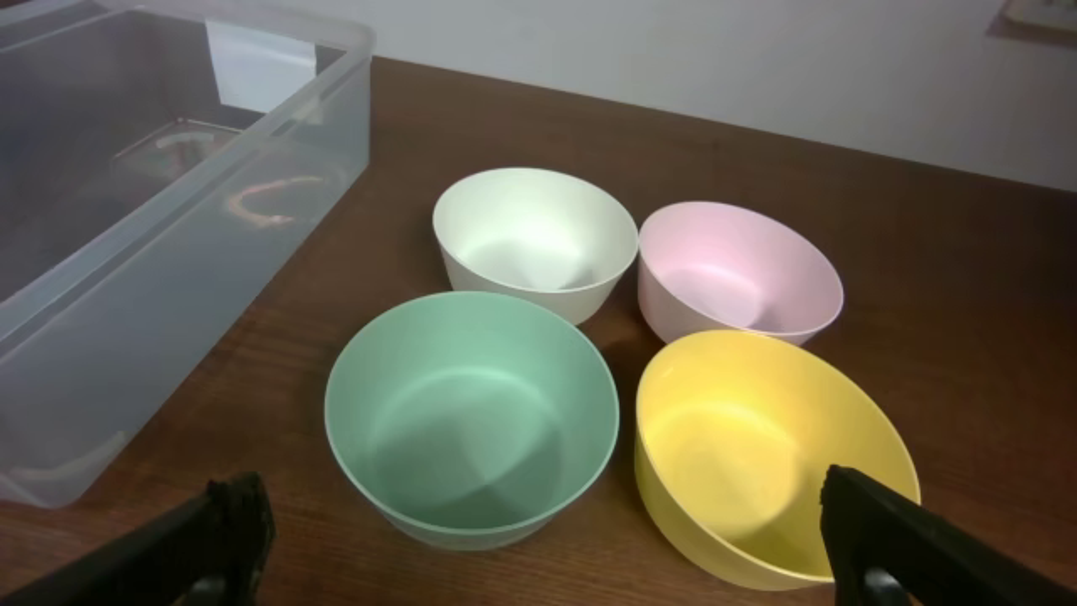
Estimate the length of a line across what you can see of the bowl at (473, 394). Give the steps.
True span ≈ 11.5 cm
Edge pixels: (391, 312), (553, 514)
Span in pixels = √((553 − 391)² + (514 − 312)²) = 259 px
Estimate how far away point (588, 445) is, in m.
0.24
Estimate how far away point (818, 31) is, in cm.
51.6
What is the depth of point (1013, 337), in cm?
37.5
